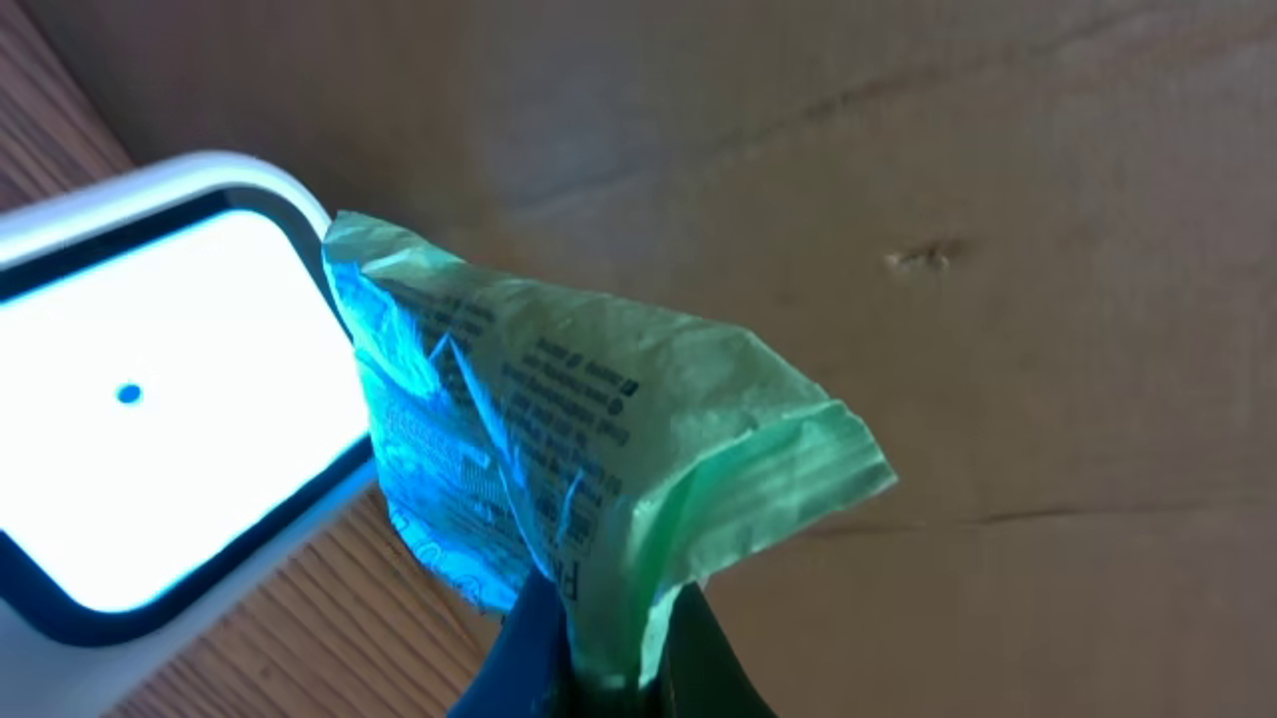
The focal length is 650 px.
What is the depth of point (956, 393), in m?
0.190
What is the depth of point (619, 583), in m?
0.069
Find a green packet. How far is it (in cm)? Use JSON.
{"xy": [579, 449], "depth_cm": 7.6}
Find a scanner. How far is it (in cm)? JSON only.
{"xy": [138, 379], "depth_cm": 12.9}
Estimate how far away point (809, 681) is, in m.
0.269
